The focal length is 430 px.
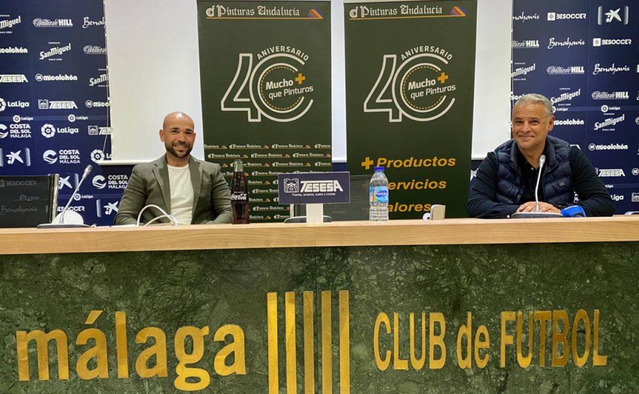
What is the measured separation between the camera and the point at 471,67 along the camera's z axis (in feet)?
8.85

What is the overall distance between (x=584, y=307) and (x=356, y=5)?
210cm

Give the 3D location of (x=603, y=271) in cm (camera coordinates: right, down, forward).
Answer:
(86, 23, 131)

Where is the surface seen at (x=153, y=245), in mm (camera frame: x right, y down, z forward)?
(-475, 140, 1241)

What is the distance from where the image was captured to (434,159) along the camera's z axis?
2777 millimetres

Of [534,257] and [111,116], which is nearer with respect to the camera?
[534,257]

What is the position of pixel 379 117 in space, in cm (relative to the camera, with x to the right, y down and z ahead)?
(38, -50, 272)

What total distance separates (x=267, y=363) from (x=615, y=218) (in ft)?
3.84

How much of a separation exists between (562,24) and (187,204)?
11.3ft

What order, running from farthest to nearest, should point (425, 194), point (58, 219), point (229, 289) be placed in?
point (425, 194)
point (58, 219)
point (229, 289)

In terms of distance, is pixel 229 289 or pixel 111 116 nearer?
pixel 229 289

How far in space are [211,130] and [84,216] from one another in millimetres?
1770

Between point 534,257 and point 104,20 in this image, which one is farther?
point 104,20

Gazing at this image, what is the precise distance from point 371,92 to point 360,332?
1768mm

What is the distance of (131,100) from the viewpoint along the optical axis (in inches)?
142

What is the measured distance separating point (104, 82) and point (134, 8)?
658 mm

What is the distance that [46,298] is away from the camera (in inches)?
49.2

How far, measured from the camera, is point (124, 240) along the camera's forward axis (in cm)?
124

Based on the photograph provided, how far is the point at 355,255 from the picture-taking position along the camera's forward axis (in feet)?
4.25

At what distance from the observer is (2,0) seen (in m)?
3.56

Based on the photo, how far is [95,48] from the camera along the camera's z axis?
362 centimetres

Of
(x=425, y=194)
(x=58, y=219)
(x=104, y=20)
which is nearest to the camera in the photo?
(x=58, y=219)

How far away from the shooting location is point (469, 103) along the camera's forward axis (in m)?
2.73
